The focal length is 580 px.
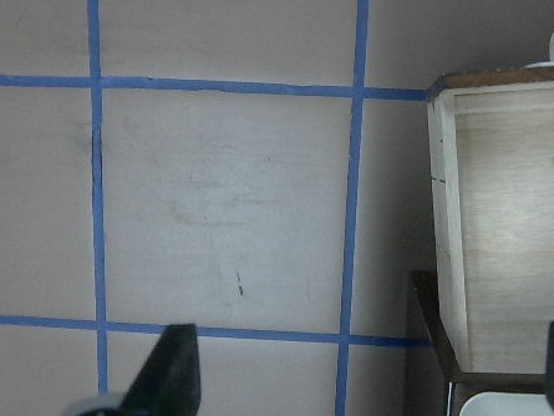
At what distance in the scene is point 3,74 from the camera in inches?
21.97

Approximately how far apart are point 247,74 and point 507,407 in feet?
1.15

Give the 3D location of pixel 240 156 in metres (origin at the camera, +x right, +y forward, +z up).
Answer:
(-0.033, 0.545, 0.048)

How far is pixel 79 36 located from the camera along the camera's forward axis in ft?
1.78

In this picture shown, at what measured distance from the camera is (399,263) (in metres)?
0.55

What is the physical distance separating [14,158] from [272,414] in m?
0.35

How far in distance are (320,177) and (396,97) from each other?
0.330 ft

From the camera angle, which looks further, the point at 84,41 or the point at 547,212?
the point at 84,41

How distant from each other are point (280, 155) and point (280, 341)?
0.602 feet

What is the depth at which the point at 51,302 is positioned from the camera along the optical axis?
1.962ft

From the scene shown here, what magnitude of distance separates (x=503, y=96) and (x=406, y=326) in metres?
0.26

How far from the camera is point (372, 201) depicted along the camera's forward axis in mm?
538

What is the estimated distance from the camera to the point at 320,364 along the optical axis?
0.58m

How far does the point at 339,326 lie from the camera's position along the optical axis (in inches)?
22.28

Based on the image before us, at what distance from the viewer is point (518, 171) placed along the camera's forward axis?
0.41 m

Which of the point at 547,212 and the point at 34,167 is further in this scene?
the point at 34,167

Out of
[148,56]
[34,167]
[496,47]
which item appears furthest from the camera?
[34,167]

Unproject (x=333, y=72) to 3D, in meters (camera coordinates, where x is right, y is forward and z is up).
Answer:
(0.050, 0.519, 0.122)

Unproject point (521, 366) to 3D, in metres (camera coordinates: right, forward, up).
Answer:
(0.179, 0.417, -0.117)

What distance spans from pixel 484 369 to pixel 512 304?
0.05 metres

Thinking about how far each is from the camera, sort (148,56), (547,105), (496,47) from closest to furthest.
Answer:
(547,105), (496,47), (148,56)

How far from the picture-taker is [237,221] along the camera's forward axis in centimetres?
55.8
